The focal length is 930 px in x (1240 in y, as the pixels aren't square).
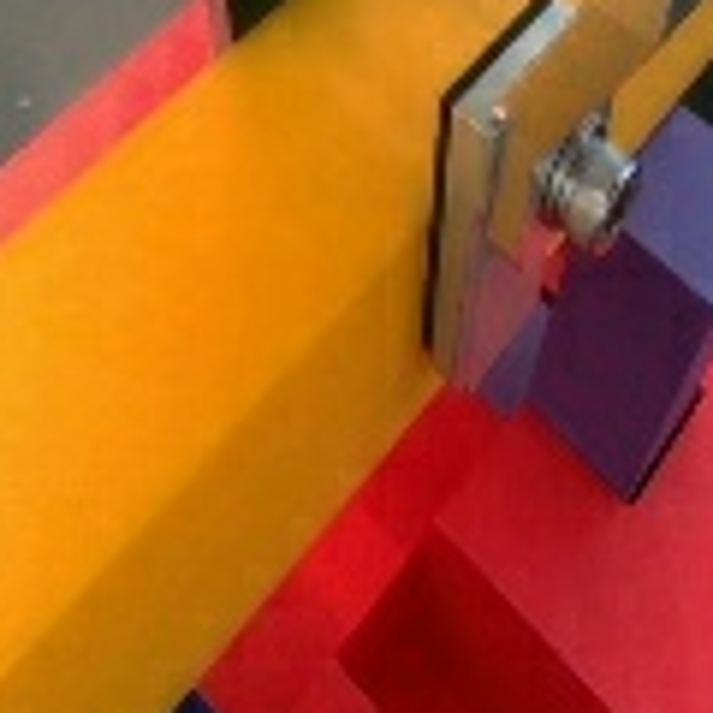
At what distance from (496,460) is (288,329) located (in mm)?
117

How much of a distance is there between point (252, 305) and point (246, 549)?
2.5cm

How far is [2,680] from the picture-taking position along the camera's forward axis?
0.297ft

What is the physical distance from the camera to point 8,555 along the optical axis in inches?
3.78

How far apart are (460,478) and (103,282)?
13.0 cm

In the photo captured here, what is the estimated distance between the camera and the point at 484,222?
114 millimetres

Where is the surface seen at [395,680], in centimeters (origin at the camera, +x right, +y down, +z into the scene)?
(1.0, 6.3, 23.8)

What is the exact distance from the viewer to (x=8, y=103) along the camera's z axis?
331 mm

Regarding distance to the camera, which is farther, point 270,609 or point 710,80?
point 710,80

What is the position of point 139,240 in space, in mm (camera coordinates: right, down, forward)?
(-27, -11, 116)

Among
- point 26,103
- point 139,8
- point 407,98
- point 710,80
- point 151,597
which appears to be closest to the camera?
point 151,597

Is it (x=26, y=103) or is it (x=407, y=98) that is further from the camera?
(x=26, y=103)

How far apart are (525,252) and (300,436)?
0.034 meters

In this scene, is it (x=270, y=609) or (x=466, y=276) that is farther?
(x=270, y=609)

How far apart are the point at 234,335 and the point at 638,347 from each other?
0.107 m

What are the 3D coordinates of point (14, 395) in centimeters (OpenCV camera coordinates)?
(-3.9, 0.3, 10.5)

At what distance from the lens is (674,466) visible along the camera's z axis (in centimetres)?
22.1

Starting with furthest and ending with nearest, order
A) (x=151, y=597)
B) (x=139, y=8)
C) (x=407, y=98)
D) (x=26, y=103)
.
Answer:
(x=139, y=8), (x=26, y=103), (x=407, y=98), (x=151, y=597)

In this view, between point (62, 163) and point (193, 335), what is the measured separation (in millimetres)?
157

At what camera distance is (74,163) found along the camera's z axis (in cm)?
25.0

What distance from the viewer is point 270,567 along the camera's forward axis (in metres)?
0.128

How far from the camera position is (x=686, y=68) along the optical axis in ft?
0.592

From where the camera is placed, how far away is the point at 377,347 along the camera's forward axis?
4.85 inches
